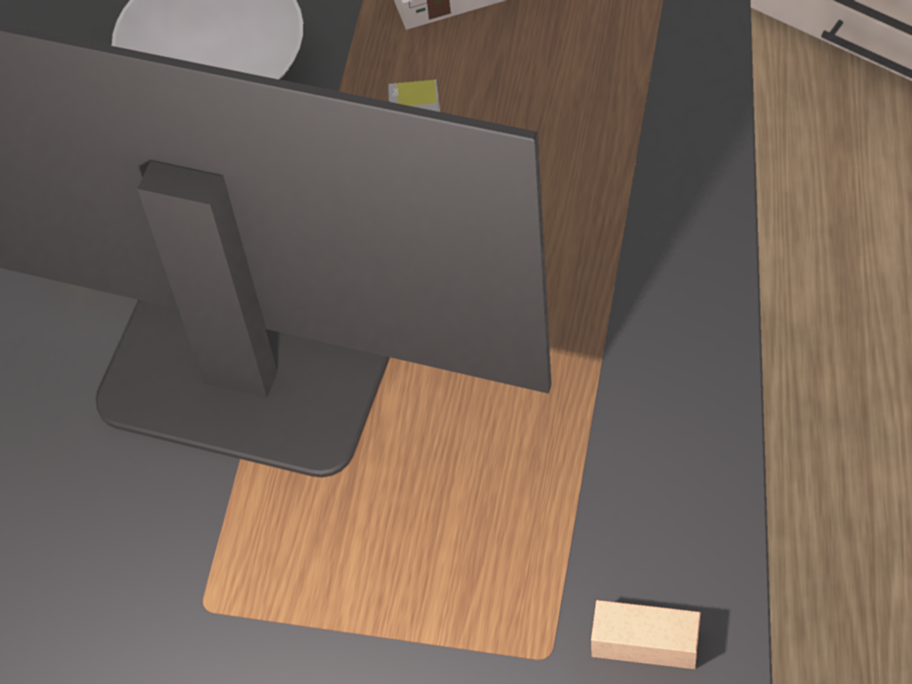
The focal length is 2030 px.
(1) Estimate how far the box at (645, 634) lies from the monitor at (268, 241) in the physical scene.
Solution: 0.40m.
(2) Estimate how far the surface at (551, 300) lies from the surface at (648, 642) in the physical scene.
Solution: 0.33m.
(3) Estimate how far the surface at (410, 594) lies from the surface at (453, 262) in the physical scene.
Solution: 0.28m.
